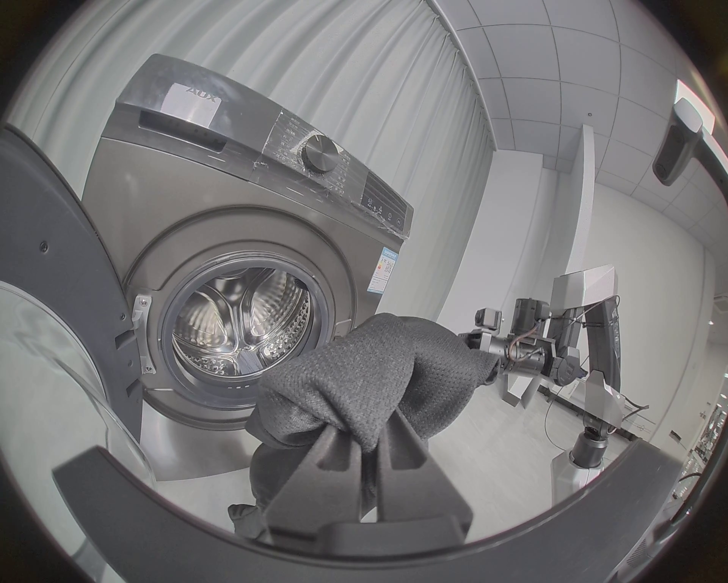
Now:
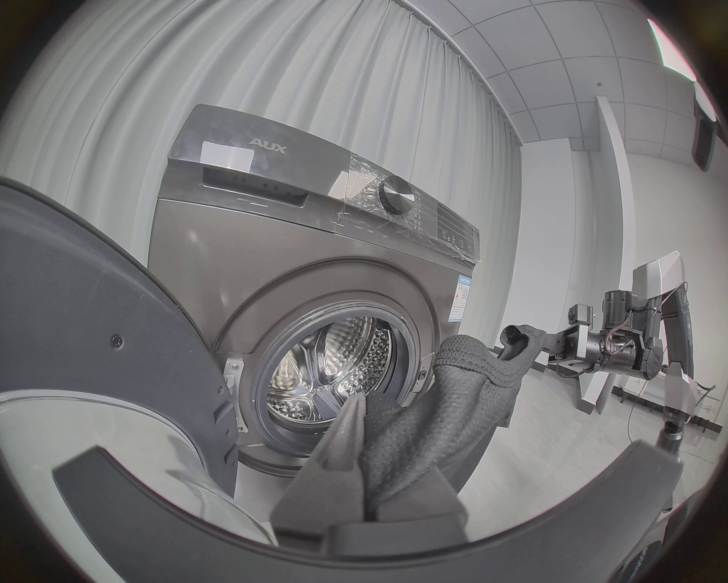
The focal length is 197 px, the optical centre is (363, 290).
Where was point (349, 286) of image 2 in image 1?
[259, 236]
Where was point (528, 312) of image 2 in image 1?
[468, 306]
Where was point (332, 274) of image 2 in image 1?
[243, 222]
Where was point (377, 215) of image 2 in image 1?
[296, 169]
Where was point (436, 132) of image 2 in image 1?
[409, 116]
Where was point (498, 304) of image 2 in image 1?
[441, 291]
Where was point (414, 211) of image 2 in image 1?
[338, 173]
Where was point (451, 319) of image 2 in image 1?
[370, 289]
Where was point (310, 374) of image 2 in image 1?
[236, 333]
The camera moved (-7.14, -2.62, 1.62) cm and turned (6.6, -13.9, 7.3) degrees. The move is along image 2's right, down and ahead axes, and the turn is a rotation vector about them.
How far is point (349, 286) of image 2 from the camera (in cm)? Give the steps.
In image 1: (259, 236)
Lens distortion: too large to triangulate
Estimated depth ≈ 29.1 cm
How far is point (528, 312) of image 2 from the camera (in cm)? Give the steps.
In image 1: (468, 306)
Lens distortion: too large to triangulate
Estimated depth ≈ 191.7 cm
